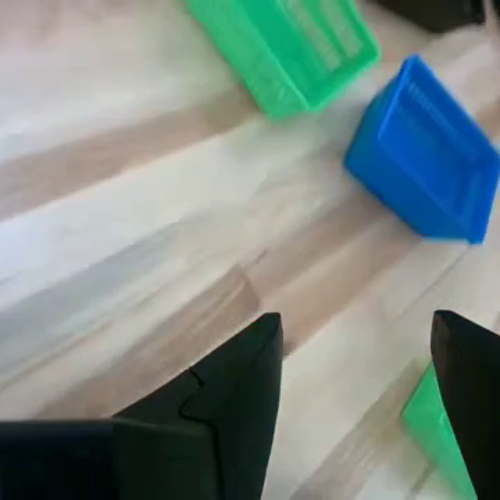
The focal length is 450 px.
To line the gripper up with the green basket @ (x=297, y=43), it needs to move 0.027 meters left.
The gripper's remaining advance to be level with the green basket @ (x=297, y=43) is 0.348 meters.
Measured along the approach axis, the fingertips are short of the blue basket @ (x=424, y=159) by 0.384 meters.
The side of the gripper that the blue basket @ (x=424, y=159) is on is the right.
